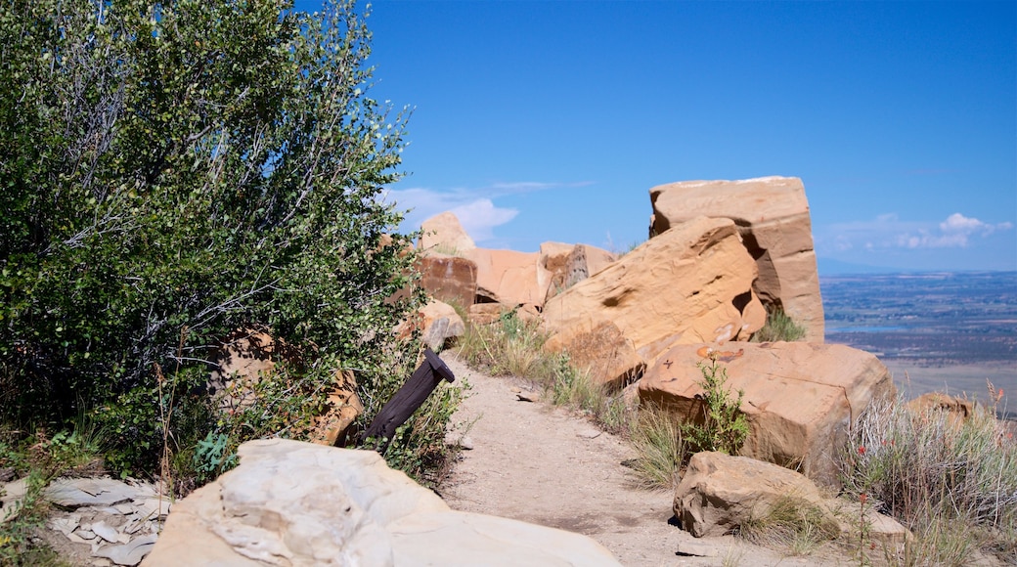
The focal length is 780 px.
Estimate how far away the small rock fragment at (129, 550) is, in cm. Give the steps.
Endpoints: (94, 554), (157, 537)
True size ≈ 34.8 cm
Size in pixels = √((157 − 94)² + (554 − 537)²) = 65 px
Depth = focal length × true size ÷ size in pixels = 780 × 34.8 ÷ 65 = 417.6 cm
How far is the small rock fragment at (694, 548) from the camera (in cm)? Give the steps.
Endpoints: (676, 548), (718, 551)
True size ≈ 28.6 cm
Size in pixels = √((718 − 676)² + (551 − 548)²) = 42 px
Depth = focal length × true size ÷ size in pixels = 780 × 28.6 ÷ 42 = 531.1 cm
